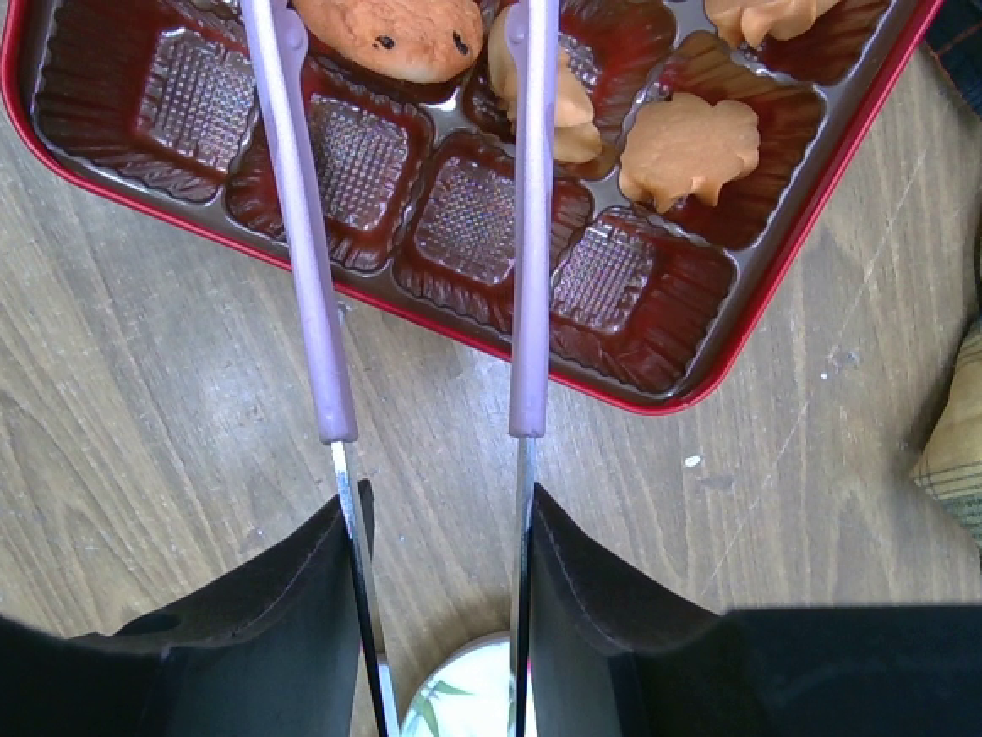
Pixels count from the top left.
Operator: With the camera turning rightward, would whatever is at the centre of the current view leave the shot earlier or later than the tray at 130,97?
Robot: Later.
Operator: To back away from the tray at 130,97, should the gripper move toward the left or right side of the image?
Robot: Right.
